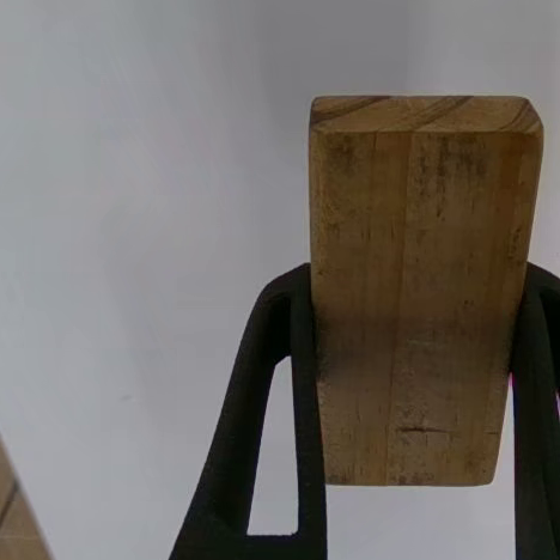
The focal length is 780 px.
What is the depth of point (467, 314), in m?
0.121
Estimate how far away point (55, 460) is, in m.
0.279
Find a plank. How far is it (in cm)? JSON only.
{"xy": [422, 162], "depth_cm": 10.8}
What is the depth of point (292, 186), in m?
0.222
